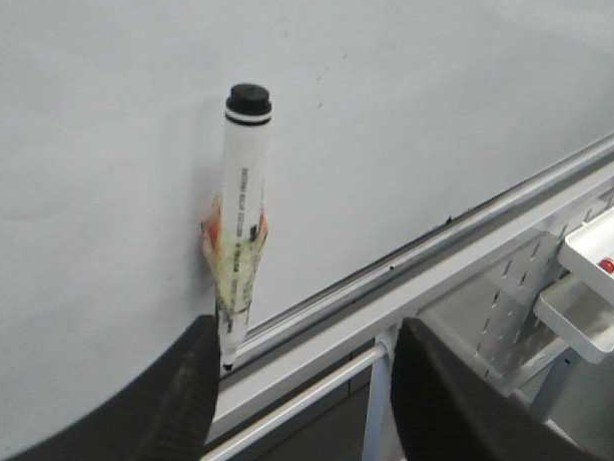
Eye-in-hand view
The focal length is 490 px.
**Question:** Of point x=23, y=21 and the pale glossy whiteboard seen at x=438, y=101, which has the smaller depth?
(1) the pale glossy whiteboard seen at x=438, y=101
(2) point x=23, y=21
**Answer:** 2

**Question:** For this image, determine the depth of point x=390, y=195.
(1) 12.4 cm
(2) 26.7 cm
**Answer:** 2

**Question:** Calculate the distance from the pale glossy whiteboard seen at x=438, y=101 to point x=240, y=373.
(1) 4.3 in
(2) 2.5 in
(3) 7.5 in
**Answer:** 3

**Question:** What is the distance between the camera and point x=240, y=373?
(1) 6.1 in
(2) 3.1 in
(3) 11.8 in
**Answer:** 3

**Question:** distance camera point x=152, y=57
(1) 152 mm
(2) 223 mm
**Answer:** 1

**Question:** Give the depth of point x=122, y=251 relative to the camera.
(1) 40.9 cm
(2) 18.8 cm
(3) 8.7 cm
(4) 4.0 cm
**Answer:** 2

